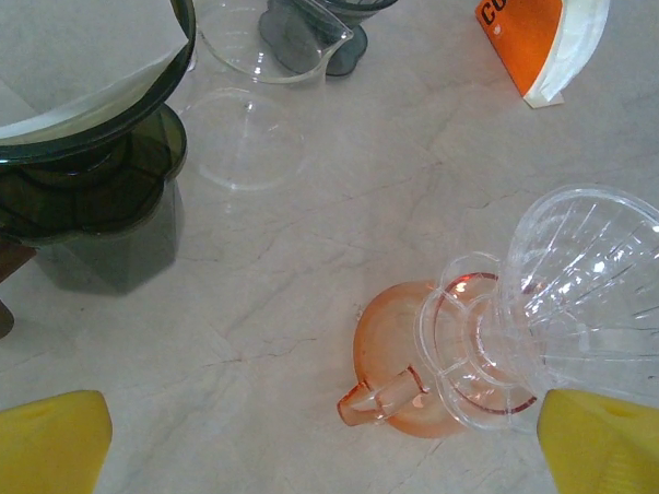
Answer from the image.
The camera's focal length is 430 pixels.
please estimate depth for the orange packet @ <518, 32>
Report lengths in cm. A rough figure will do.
About 43 cm
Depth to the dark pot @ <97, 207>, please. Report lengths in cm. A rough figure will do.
About 18 cm
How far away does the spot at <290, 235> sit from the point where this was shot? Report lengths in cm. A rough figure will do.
About 31 cm
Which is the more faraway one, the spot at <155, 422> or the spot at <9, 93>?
The spot at <155, 422>
